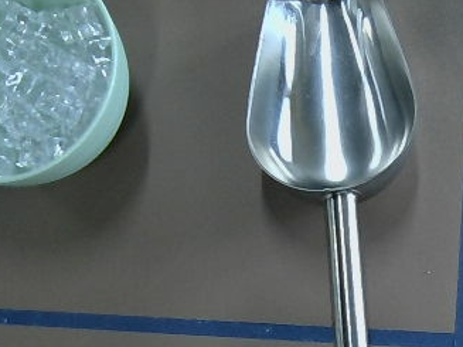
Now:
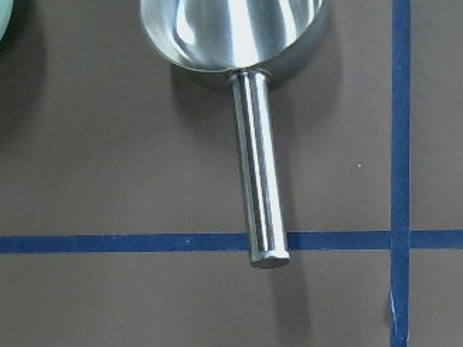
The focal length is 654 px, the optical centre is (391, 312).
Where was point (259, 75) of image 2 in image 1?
[351, 195]
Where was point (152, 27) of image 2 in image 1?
[254, 143]
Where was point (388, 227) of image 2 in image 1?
[452, 330]
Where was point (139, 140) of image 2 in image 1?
[229, 236]
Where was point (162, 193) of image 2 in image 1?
[246, 285]
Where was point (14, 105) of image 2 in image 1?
[116, 196]
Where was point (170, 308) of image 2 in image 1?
out of view
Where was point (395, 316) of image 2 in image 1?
out of view
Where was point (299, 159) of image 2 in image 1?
[374, 262]
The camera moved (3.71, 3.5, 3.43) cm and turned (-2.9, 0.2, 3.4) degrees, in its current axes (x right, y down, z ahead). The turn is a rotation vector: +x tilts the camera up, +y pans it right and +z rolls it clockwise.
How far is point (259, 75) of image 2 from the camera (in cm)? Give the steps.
In image 1: (351, 195)
Lens distortion: small
Corrected for the turn = (351, 195) rotated by (2.9, -0.2, -3.4) degrees = (340, 163)
Disparity in y = 163 - 75 = 88 px
Pixels from centre = 163 - 312 = -149 px
Depth = (focal length * move down - pixels from centre * move ahead) / disparity = (654 * 3.5 - (-149) * 3.43) / 88 = (2289 - (-511.07)) / 88 = 2800.07 / 88 = 31.8 cm
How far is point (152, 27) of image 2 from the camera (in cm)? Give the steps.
In image 1: (254, 143)
Lens distortion: small
Corrected for the turn = (254, 143) rotated by (2.9, -0.2, -3.4) degrees = (239, 116)
Disparity in y = 116 - 27 = 89 px
Pixels from centre = 116 - 312 = -196 px
Depth = (focal length * move down - pixels from centre * move ahead) / disparity = (654 * 3.5 - (-196) * 3.43) / 89 = (2289 - (-672.28)) / 89 = 2961.28 / 89 = 33.3 cm
